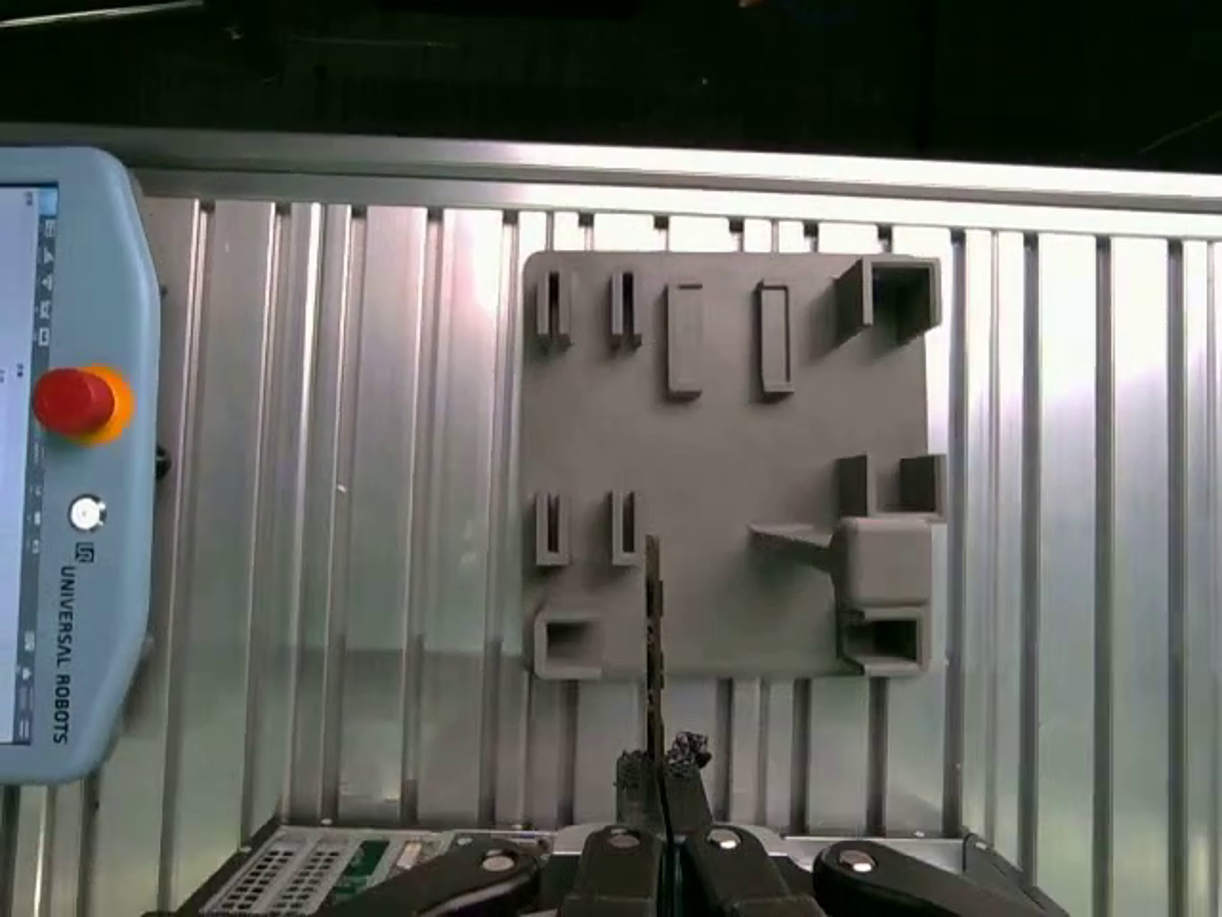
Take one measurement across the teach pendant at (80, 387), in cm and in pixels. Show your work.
True size ~ 29.1 cm
Edges: (80, 148), (80, 778)
Size in pixels = 778 - 148 = 630 px
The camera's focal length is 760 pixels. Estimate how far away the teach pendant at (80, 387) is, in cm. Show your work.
Depth = focal length * true size / size in pixels = 760 * 29.1 / 630 = 35.1 cm
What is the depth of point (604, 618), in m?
0.38
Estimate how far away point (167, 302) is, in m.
0.39
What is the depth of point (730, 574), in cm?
38.3
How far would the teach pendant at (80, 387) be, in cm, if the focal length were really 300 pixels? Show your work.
Depth = focal length * true size / size in pixels = 300 * 29.1 / 630 = 13.9 cm
